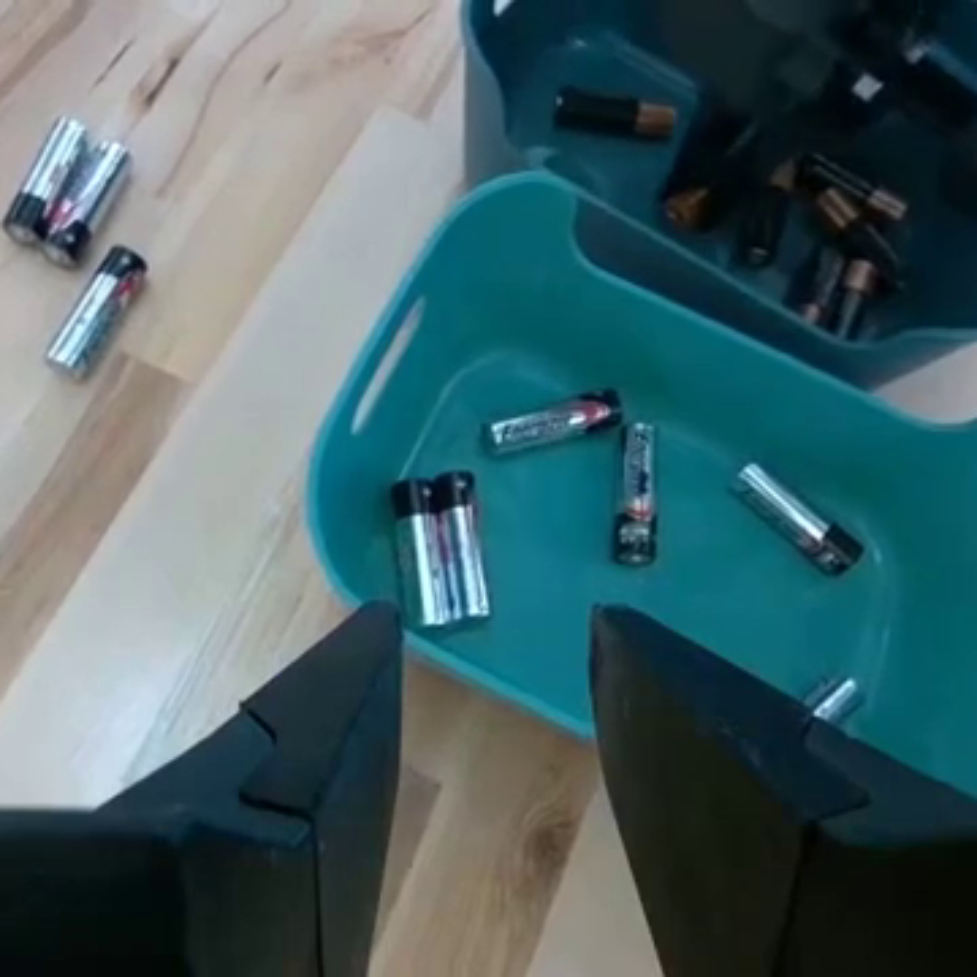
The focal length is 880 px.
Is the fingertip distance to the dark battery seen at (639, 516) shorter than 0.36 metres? yes
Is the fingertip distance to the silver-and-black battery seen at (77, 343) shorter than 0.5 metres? yes
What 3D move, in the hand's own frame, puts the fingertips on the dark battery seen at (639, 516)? right: 0.062 metres, down: 0.051 metres, forward: 0.177 metres
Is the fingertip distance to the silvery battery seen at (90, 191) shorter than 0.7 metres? yes
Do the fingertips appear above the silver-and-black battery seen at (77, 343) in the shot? no
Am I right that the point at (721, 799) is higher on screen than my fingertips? no
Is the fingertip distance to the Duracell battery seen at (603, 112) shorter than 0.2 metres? no
